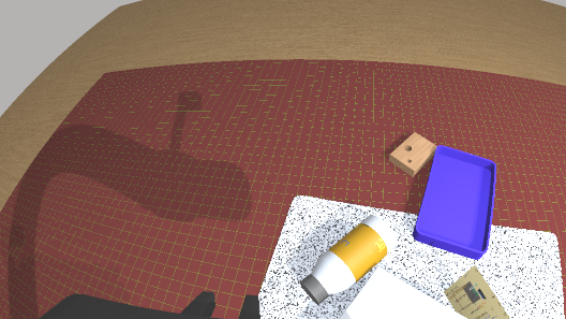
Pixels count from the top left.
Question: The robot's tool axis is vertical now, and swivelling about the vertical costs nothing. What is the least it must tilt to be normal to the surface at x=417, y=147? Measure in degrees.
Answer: 1°.

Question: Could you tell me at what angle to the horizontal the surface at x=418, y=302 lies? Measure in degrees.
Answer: 0°.

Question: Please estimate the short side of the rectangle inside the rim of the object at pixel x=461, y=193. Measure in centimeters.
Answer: 8.6 cm.

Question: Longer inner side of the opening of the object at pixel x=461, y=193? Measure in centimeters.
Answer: 14.0 cm.

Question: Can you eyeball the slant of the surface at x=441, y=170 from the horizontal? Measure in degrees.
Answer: 0°.

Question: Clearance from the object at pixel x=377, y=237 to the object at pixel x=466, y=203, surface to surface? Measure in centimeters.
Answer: 3.1 cm.

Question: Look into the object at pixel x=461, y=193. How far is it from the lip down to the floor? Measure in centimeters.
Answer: 1.6 cm.

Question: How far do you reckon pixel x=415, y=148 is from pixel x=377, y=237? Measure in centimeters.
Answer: 16.8 cm.

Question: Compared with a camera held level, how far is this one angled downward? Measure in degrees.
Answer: 48°.

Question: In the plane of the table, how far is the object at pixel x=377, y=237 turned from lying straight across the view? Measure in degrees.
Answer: 37°.

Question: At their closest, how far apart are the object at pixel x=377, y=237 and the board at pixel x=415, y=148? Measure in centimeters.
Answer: 10.2 cm.

